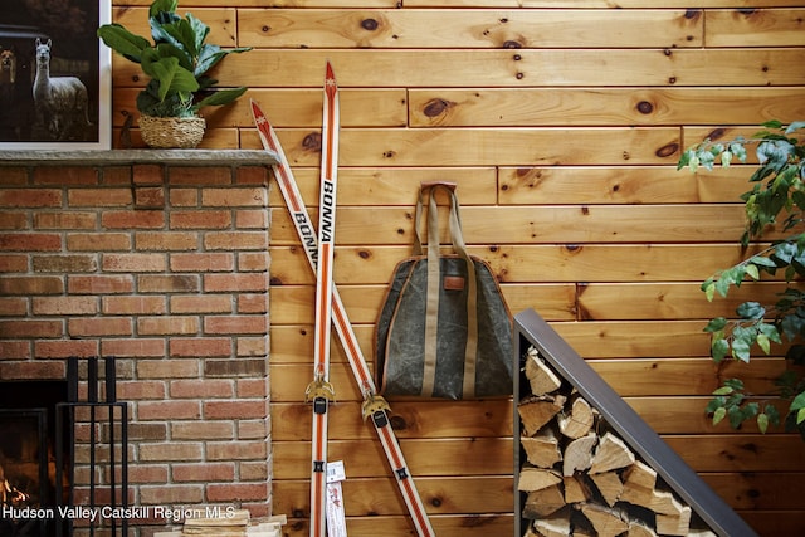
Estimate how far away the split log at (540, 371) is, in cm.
177.1
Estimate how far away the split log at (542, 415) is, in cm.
179.2
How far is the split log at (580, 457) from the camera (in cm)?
174.8
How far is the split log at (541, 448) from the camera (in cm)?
179.8
